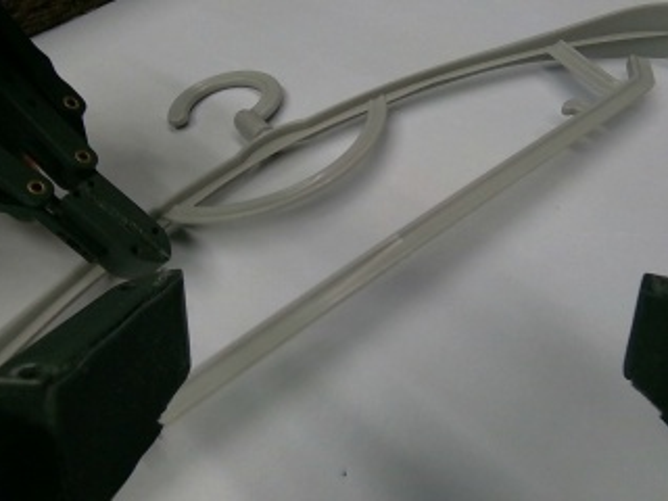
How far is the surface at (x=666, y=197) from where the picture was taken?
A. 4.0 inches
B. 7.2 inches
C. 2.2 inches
B. 7.2 inches

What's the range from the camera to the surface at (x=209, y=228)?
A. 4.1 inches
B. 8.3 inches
B. 8.3 inches

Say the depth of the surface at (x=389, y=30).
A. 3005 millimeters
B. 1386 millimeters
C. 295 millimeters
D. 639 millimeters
C. 295 millimeters

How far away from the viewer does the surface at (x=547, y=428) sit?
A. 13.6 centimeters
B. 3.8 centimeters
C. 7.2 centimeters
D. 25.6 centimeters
A. 13.6 centimeters

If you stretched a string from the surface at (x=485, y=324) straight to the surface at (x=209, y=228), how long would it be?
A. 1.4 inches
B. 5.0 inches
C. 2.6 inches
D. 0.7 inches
B. 5.0 inches

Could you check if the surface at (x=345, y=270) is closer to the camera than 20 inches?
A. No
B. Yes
B. Yes

